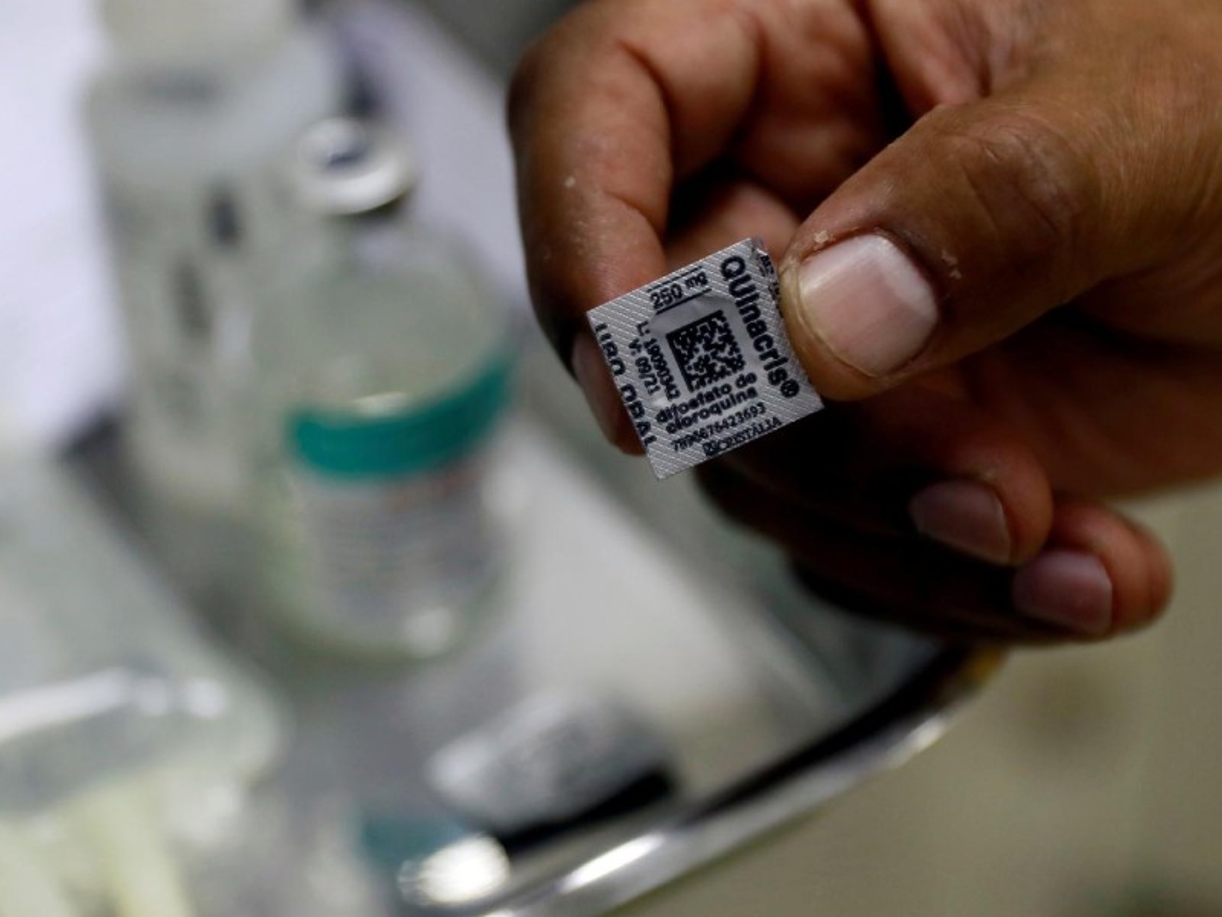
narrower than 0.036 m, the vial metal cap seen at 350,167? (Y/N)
Y
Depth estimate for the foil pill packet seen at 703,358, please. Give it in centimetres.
29.3 cm
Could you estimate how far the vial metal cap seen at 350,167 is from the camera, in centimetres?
38.8 cm
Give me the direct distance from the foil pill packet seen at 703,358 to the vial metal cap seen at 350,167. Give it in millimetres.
112 mm
